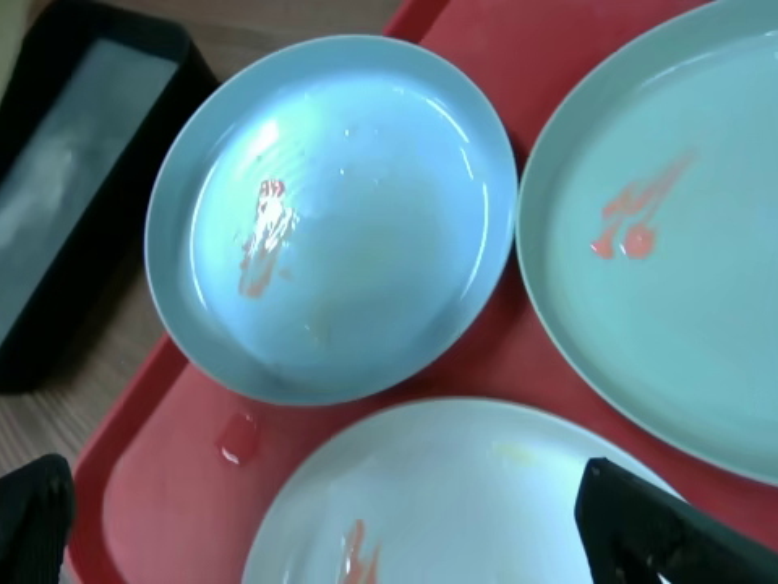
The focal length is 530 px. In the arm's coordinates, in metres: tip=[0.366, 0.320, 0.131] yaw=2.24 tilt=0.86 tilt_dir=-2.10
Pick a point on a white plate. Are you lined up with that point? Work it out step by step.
White plate: at (454, 471)
Going straight down, the gripper lands at: (457, 484)
Gap right in the picture ≈ -0.001 m
Gap up in the picture ≈ 0.006 m
Picture right, in the arm's axes = (cos(yaw), sin(yaw)) = (cos(2.24), sin(2.24)) = (-0.620, 0.784)
Picture up, in the arm's axes = (-sin(yaw), cos(yaw)) = (-0.784, -0.620)
Move = gap right · picture right + gap up · picture up = -0.001 · (-0.620, 0.784) + 0.006 · (-0.784, -0.620) = (-0.004, -0.005) m
Goal = tip + move = (0.366, 0.320) + (-0.004, -0.005) = (0.362, 0.315) m
Distance to move = √((-0.004)² + (-0.005)²) = 0.006 m
Lined up (within 0.02 m)? 0.006 < 0.02, so yes
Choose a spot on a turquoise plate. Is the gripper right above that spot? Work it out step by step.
Turquoise plate: at (333, 211)
Going straight down, the gripper lands at: (457, 484)
Gap right in the picture ≈ -0.050 m
Gap up in the picture ≈ 0.129 m
Picture right, in the arm's axes = (cos(yaw), sin(yaw)) = (cos(2.24), sin(2.24)) = (-0.620, 0.784)
Picture up, in the arm's axes = (-sin(yaw), cos(yaw)) = (-0.784, -0.620)
Move = gap right · picture right + gap up · picture up = -0.050 · (-0.620, 0.784) + 0.129 · (-0.784, -0.620) = (-0.070, -0.119) m
Goal = tip + move = (0.366, 0.320) + (-0.070, -0.119) = (0.296, 0.201) m
Distance to move = √((-0.070)² + (-0.119)²) = 0.138 m
Lined up (within 0.02 m)? 0.138 ≥ 0.02, so no
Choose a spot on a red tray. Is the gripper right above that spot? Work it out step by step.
Red tray: at (174, 505)
Going straight down, the gripper lands at: (457, 484)
Gap right in the picture ≈ -0.145 m
Gap up in the picture ≈ -0.010 m
Picture right, in the arm's axes = (cos(yaw), sin(yaw)) = (cos(2.24), sin(2.24)) = (-0.620, 0.784)
Picture up, in the arm's axes = (-sin(yaw), cos(yaw)) = (-0.784, -0.620)
Move = gap right · picture right + gap up · picture up = -0.145 · (-0.620, 0.784) + (-0.010) · (-0.784, -0.620) = (0.098, -0.107) m
Goal = tip + move = (0.366, 0.320) + (0.098, -0.107) = (0.464, 0.213) m
Distance to move = √(0.098² + (-0.107)²) = 0.145 m
Lined up (within 0.02 m)? 0.145 ≥ 0.02, so no
